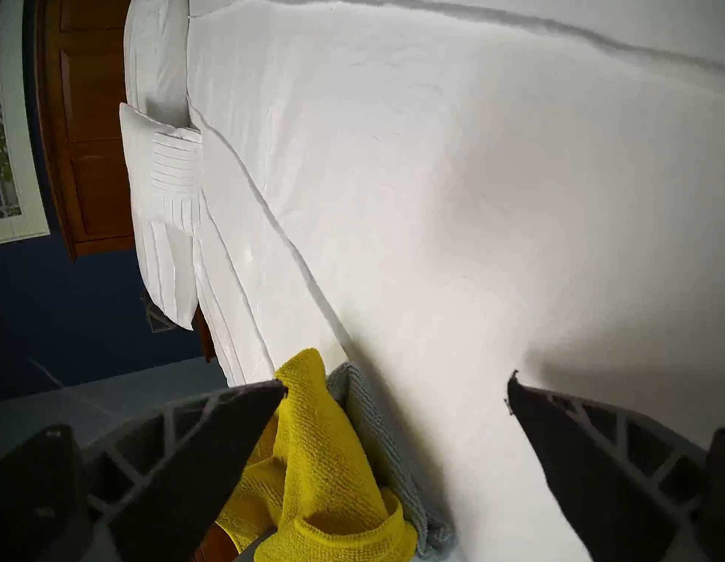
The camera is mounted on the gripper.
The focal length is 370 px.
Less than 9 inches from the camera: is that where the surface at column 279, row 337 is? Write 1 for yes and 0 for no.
0

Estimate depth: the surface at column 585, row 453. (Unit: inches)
The camera sees the surface at column 585, row 453 at a depth of 2.7 inches.

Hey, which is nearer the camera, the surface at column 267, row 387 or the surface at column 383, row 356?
Comparing the surface at column 267, row 387 with the surface at column 383, row 356, the nearer to the camera is the surface at column 267, row 387.

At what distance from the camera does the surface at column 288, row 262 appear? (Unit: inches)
The surface at column 288, row 262 has a depth from the camera of 15.2 inches.

